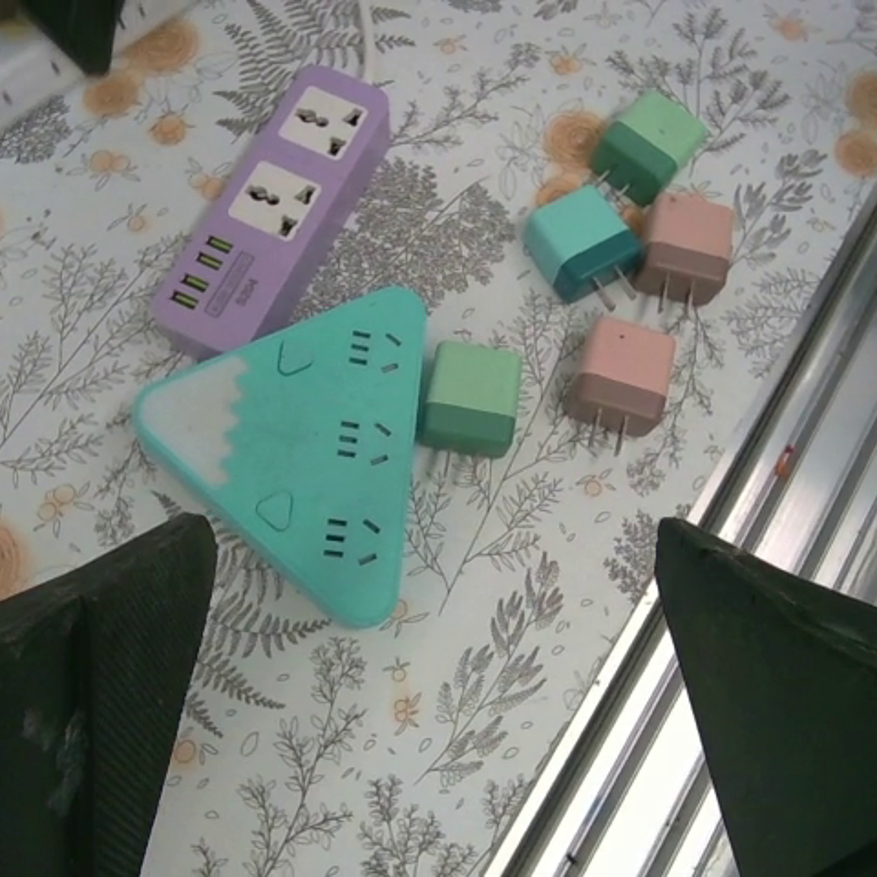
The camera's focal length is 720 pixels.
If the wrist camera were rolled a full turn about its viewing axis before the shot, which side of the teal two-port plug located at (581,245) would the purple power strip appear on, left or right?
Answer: left
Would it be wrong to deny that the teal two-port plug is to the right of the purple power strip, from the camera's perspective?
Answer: yes
